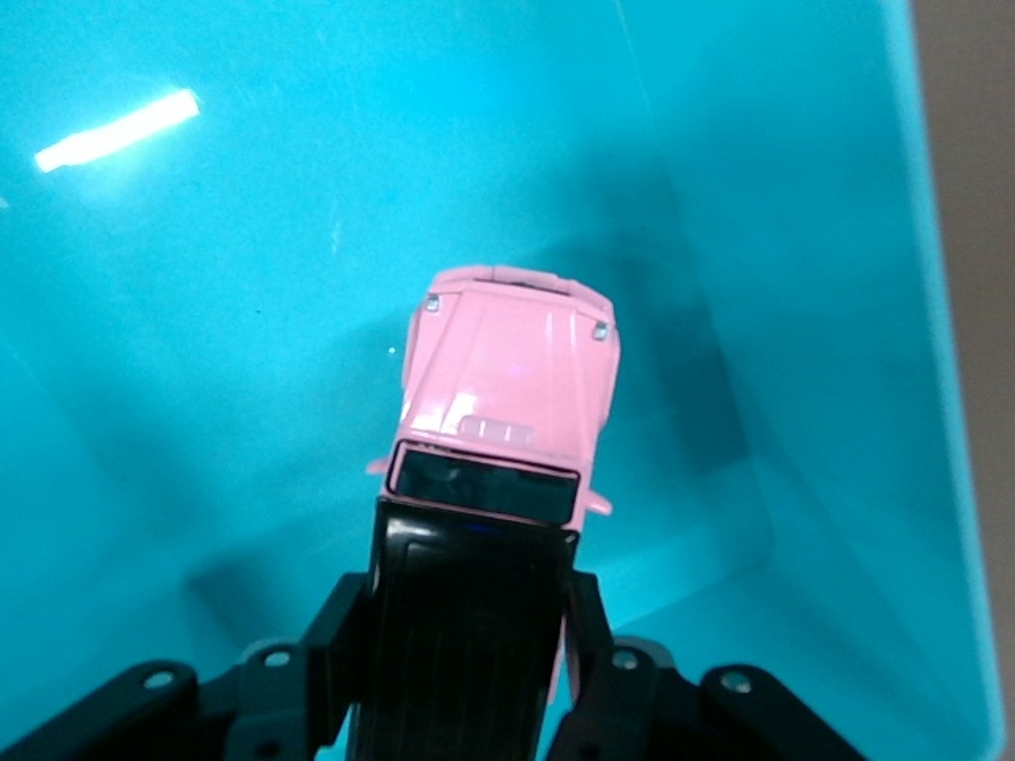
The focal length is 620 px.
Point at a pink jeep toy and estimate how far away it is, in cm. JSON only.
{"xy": [513, 352], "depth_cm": 13.6}
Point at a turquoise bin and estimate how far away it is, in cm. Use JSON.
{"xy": [714, 162], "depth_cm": 17.8}
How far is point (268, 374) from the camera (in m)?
0.210
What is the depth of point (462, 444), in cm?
13.2
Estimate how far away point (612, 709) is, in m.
0.100
